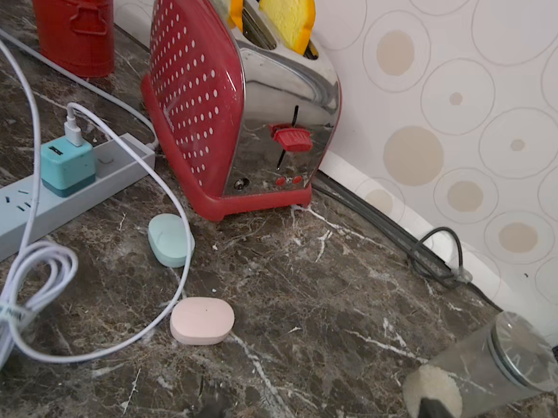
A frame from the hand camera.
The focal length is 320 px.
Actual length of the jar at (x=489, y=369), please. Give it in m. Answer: 0.160 m
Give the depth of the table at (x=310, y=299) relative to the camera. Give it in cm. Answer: 41.3 cm
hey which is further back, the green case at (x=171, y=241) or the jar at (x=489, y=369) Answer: the green case
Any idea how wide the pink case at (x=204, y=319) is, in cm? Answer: 6.0 cm
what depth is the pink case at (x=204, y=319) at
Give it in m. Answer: 0.312 m
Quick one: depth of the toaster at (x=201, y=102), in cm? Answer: 34.1 cm
